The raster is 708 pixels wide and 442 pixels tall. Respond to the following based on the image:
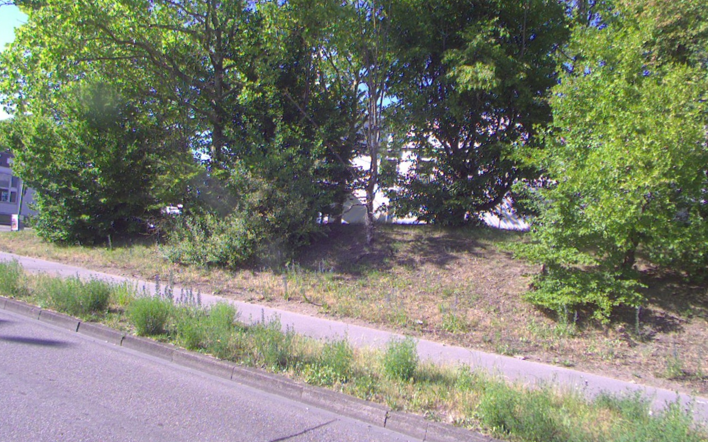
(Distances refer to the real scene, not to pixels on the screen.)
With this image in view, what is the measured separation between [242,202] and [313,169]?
2467mm

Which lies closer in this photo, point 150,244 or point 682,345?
point 682,345

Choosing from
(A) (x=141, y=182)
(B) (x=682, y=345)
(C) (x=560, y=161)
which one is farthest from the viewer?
(A) (x=141, y=182)

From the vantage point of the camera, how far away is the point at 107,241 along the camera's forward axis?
1727 centimetres

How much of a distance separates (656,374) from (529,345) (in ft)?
6.09

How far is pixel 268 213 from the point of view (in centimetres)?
1458

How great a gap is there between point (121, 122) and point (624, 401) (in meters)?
16.9

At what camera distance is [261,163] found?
49.5 ft

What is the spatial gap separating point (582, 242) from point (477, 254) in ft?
9.24

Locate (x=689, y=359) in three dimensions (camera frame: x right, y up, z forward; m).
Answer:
(5.26, -2.10, 8.48)

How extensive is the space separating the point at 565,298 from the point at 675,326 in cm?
184

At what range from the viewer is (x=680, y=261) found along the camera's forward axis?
33.2 feet

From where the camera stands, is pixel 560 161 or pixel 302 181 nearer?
pixel 560 161

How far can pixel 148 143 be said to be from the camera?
55.9ft

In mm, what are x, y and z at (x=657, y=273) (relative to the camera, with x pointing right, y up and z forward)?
(6296, -1059, 11317)

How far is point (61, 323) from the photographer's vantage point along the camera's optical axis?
7.77 meters

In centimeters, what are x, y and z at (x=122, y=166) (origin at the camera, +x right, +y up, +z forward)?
(-683, 156, 1569)

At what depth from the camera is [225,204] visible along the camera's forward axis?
49.9 ft

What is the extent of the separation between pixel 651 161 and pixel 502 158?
13.6 feet

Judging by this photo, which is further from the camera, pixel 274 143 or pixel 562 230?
pixel 274 143

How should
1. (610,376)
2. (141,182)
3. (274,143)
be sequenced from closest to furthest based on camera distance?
(610,376) < (274,143) < (141,182)

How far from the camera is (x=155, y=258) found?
1466cm

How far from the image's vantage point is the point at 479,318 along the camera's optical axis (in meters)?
10.3
